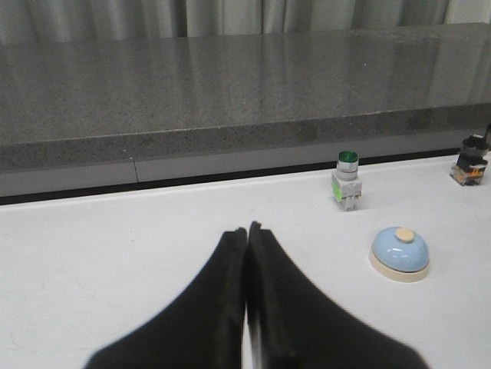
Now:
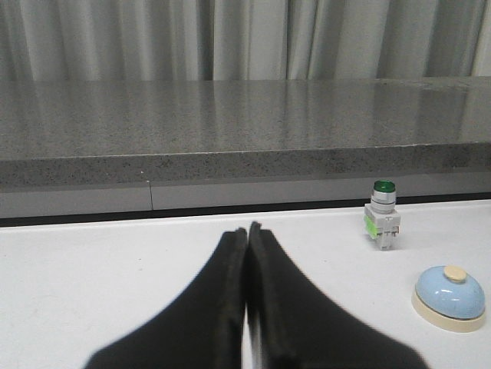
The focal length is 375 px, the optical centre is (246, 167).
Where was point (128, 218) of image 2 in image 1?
[116, 191]
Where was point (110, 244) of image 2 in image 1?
[102, 219]
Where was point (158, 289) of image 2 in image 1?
[149, 259]
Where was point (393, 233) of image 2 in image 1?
[356, 196]
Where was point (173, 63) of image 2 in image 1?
[145, 20]
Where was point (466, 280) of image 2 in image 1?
[413, 239]
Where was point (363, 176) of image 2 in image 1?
[332, 142]
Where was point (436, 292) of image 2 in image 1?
[389, 250]
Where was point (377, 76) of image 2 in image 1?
[352, 26]
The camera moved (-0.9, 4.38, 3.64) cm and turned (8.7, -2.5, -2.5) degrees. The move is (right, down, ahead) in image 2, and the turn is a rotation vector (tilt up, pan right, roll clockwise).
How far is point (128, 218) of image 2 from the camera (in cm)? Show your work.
Match in image 1: (116, 191)
Lens distortion: small
With the camera's turn undone = (116, 191) rotated by (-8.7, 2.5, 2.5) degrees = (129, 243)
Disparity in y = 243 - 218 = 25 px
Pixels from centre = 243 - 167 = 76 px
Depth = (focal length * move down - pixels from centre * move ahead) / disparity = (375 * 4.38 - 76 * 3.64) / 25 = (1642.5 - 276.64) / 25 = 1365.86 / 25 = 54.6 cm
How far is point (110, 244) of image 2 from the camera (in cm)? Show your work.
Match in image 1: (102, 219)
Lens distortion: small
With the camera's turn undone = (102, 219) rotated by (-8.7, 2.5, 2.5) degrees = (113, 271)
Disparity in y = 271 - 244 = 27 px
Pixels from centre = 271 - 167 = 104 px
Depth = (focal length * move down - pixels from centre * move ahead) / disparity = (375 * 4.38 - 104 * 3.64) / 27 = (1642.5 - 378.56) / 27 = 1263.94 / 27 = 46.8 cm
